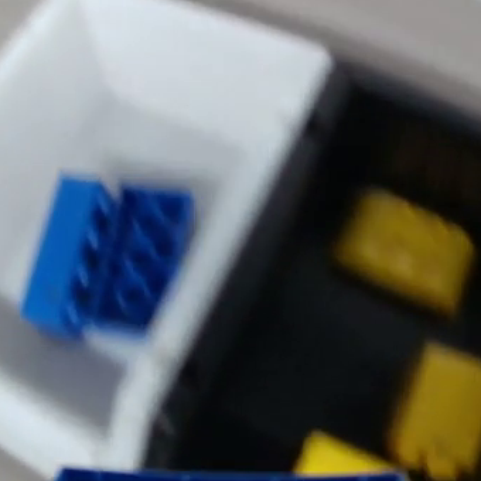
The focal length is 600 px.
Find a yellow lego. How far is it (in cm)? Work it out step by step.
Pixel: (418, 255)
Edges: (390, 290), (427, 211)
Apparent size = √((427 - 390)² + (290 - 211)²) = 87 px
Real size ≈ 3.7 cm
Distance from the camera = focal length · real size / apparent size = 600 · 3.7 / 87 = 25.5 cm
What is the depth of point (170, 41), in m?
0.234
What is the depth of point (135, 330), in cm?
23.0
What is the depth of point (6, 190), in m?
0.245
